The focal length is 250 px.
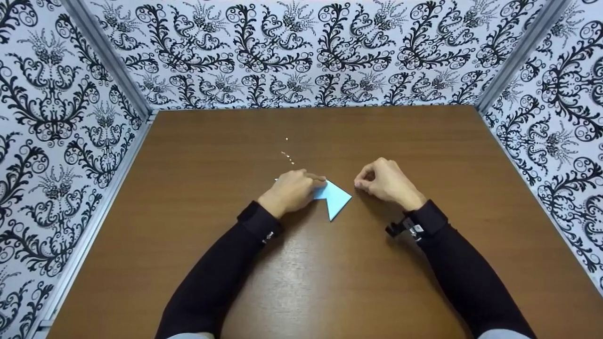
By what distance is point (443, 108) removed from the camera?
0.87 m

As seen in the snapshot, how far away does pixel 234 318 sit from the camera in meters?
0.47

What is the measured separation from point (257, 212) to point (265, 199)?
0.109 ft

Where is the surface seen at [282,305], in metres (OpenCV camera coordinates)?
(-0.034, 0.271, 0.483)

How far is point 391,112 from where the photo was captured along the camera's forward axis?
0.86 metres

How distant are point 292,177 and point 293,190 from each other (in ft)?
0.12

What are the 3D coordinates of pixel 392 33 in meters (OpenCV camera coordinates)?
(0.256, -0.370, 0.680)

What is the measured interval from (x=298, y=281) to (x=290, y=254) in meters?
0.06

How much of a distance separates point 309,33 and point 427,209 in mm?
537

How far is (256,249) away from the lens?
511 millimetres

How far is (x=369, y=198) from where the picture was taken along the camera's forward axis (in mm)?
632

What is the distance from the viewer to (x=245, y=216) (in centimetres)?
50.0

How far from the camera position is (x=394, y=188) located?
510 millimetres

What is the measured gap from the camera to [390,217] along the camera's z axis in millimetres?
599

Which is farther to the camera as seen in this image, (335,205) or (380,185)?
(335,205)

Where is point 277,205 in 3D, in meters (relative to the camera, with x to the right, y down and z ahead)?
(-0.047, 0.080, 0.511)

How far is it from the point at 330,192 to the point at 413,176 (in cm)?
24.3

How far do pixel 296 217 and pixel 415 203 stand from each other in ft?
0.89

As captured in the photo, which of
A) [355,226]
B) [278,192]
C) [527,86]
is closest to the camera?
[278,192]

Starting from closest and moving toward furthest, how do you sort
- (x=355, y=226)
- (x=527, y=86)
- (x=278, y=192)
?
(x=278, y=192), (x=355, y=226), (x=527, y=86)

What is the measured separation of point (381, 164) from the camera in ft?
1.81

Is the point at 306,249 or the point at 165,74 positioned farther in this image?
the point at 165,74
